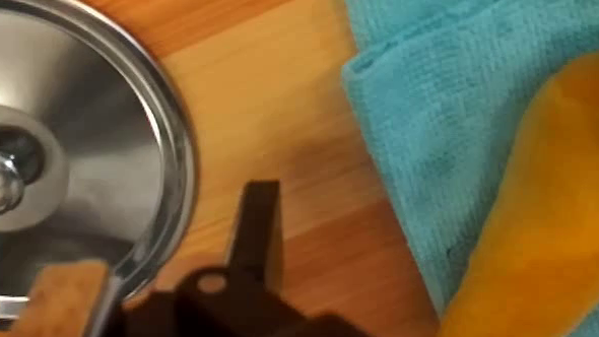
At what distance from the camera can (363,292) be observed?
21.4 centimetres

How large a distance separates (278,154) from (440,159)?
0.043 meters

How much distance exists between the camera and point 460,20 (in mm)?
166

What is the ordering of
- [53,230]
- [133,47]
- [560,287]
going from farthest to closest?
[53,230] → [133,47] → [560,287]

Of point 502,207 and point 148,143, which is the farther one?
point 148,143

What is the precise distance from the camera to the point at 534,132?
15.9 centimetres

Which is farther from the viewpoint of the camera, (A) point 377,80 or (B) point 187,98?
(B) point 187,98

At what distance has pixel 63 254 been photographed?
0.208 metres

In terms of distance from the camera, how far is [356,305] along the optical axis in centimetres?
21.5

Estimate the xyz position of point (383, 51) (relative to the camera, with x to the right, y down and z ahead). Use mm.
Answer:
(19, -27, 170)

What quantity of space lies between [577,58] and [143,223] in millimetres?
118

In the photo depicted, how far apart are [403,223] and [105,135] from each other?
0.079 m

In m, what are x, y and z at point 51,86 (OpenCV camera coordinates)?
(-0.061, -0.020, 0.188)

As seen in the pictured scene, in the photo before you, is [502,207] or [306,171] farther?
[306,171]

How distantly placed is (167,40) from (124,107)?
0.020 meters

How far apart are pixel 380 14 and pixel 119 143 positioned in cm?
7.5

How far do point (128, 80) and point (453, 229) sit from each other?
0.089 meters

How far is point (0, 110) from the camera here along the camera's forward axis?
0.191m

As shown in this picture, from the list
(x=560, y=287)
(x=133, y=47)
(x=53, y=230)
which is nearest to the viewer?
(x=560, y=287)

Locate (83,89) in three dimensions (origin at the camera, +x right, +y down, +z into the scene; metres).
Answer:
(-0.053, -0.020, 0.188)

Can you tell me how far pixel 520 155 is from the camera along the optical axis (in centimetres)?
16.2

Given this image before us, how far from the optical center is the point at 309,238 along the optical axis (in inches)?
8.13

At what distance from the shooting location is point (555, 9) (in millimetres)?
164
